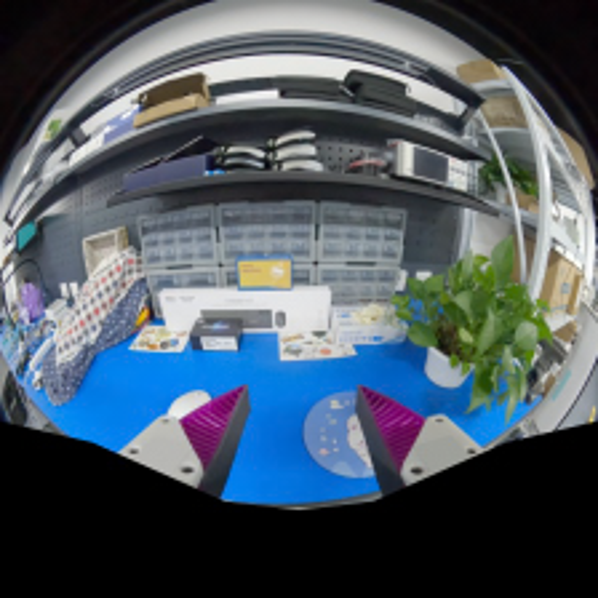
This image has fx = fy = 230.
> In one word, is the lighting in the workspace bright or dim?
Bright
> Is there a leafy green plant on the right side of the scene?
Yes, a leafy green plant is visible on the right side.
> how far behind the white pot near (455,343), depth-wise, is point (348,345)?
Approximately 20.7 centimeters
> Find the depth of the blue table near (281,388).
Approximately 50.3 centimeters
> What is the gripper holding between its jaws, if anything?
Nothing; it is empty
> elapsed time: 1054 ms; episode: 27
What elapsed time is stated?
The stated elapsed time is 1054 ms.
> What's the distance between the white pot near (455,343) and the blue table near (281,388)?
Approximately 41.5 centimeters
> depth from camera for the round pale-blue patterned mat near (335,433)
Approximately 38.5 centimeters
